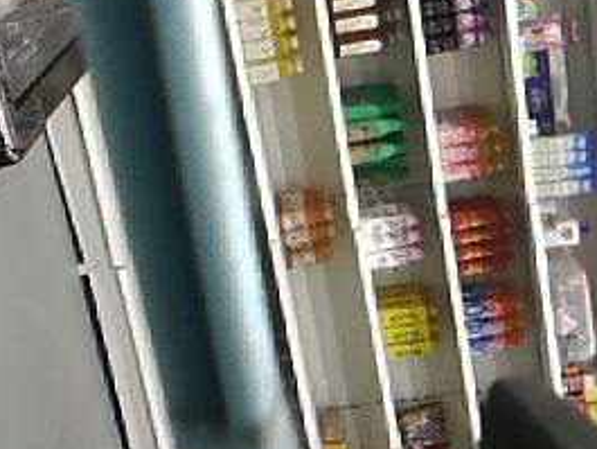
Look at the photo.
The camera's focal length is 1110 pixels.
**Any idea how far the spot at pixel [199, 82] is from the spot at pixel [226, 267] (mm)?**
About 14 mm.

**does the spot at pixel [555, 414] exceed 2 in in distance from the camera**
yep

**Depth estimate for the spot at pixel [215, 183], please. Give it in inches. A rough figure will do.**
Roughly 3 in.

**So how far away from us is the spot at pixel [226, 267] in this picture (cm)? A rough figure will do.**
It's roughly 8 cm from the lens.

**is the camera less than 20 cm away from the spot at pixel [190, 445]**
yep

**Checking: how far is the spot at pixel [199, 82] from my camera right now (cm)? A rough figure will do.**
Its depth is about 8 cm.

